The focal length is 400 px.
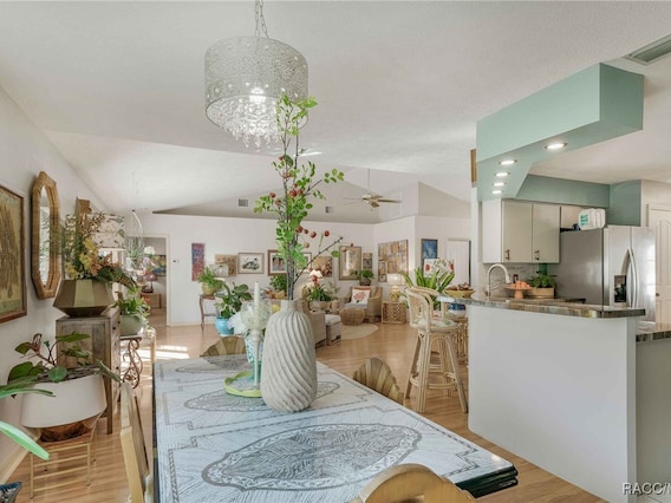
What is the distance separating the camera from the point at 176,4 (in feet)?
5.62

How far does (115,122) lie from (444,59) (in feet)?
8.00

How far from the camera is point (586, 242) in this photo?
16.3 feet

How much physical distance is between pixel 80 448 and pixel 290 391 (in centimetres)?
222

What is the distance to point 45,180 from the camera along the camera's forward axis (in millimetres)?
3291

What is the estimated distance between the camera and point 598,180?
17.6ft

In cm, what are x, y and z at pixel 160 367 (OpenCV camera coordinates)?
(-94, 62, 216)

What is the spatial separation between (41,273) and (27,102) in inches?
51.2

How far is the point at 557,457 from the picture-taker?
2414mm

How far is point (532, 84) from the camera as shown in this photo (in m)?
2.54

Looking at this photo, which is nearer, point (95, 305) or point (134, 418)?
point (134, 418)

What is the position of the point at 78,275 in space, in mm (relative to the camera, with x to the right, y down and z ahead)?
(-2042, 193, 3192)

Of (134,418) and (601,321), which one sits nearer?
(134,418)

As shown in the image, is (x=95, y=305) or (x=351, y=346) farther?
(x=351, y=346)

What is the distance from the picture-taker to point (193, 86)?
8.30ft

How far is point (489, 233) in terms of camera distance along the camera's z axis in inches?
185

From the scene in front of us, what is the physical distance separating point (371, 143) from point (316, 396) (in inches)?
108

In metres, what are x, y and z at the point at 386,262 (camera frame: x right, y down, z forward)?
(1.34, 0.30, 10.61)

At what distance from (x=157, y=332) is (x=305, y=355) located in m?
7.81

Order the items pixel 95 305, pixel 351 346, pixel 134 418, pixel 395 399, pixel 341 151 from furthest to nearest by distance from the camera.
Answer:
1. pixel 351 346
2. pixel 341 151
3. pixel 95 305
4. pixel 395 399
5. pixel 134 418

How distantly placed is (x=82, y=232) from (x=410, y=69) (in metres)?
2.84

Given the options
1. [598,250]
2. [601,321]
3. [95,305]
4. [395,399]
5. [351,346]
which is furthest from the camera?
[351,346]

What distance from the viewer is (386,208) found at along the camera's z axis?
1089cm
